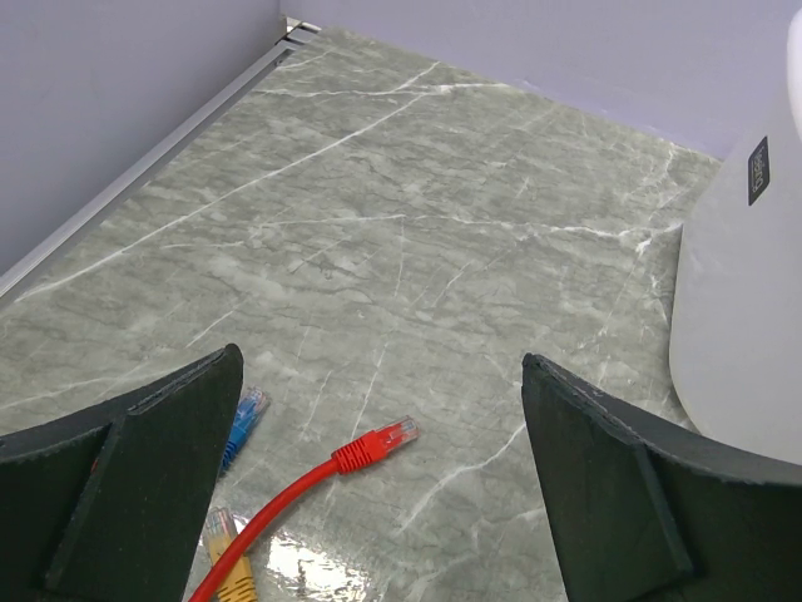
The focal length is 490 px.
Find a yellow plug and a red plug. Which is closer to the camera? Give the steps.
Yellow plug: pixel (218, 539), depth ≈ 20.0 cm
Red plug: pixel (371, 448), depth ≈ 22.3 cm
Depths: 20.0 < 22.3
Closer: yellow plug
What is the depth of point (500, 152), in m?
0.389
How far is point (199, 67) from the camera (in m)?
0.397
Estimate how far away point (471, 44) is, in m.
0.445
